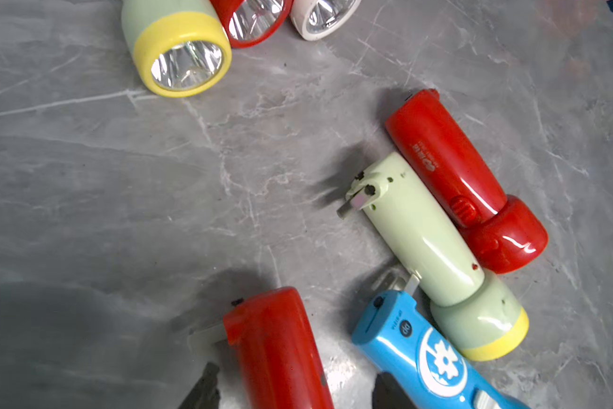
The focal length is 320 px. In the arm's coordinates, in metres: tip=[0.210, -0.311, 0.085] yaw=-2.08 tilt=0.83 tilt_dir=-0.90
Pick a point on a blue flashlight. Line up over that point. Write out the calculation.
Blue flashlight: at (447, 380)
Spot straight below the gripper: (265, 366)
Error right in the picture ≈ 0.097 m
Error up in the picture ≈ -0.013 m
Picture right, in the arm's axes = (cos(yaw), sin(yaw)) = (cos(-2.08), sin(-2.08)) = (-0.487, -0.873)
Picture up, in the arm's axes = (-sin(yaw), cos(yaw)) = (0.873, -0.487)
Move = error right × picture right + error up × picture up = 0.097 × (-0.487, -0.873) + (-0.013) × (0.873, -0.487) = (-0.059, -0.078) m
Goal = tip + move = (0.210, -0.311) + (-0.059, -0.078) = (0.151, -0.389) m
Distance to move = √((-0.059)² + (-0.078)²) = 0.098 m
Lined up before moving (within 0.02 m)? 0.098 ≥ 0.02, so no
